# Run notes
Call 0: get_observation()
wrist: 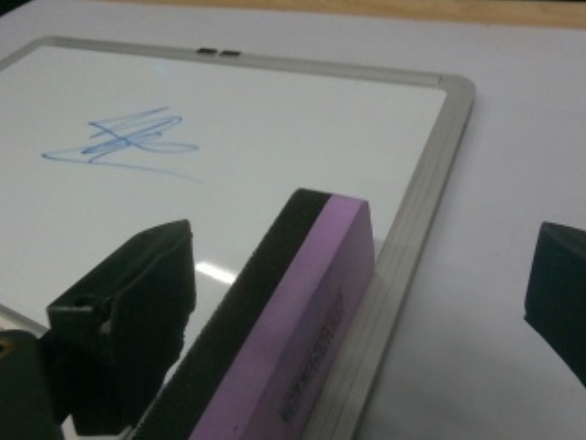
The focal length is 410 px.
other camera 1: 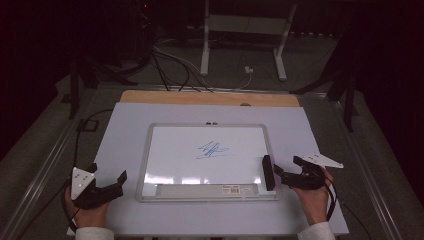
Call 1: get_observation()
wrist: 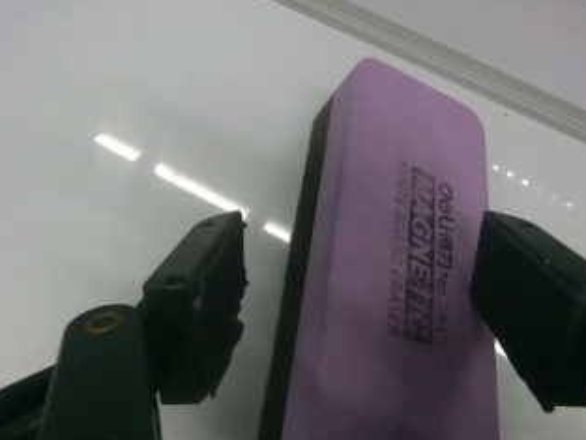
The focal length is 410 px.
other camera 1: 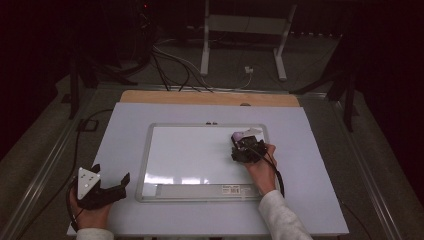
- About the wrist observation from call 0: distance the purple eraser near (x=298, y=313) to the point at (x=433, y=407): 0.072 m.
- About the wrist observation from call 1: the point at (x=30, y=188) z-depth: 0.136 m.
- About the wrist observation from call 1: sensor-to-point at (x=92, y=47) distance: 0.160 m.
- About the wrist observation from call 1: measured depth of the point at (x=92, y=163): 0.141 m.
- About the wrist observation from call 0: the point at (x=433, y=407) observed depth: 0.152 m.
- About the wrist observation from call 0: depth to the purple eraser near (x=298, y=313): 0.126 m.
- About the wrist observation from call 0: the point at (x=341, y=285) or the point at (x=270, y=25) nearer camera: The point at (x=341, y=285).
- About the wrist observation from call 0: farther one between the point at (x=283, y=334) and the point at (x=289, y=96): The point at (x=289, y=96).
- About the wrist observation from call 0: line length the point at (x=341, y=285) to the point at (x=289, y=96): 0.185 m.
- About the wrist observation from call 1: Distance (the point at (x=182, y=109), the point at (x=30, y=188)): 0.056 m.
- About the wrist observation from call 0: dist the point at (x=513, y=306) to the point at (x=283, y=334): 0.110 m.
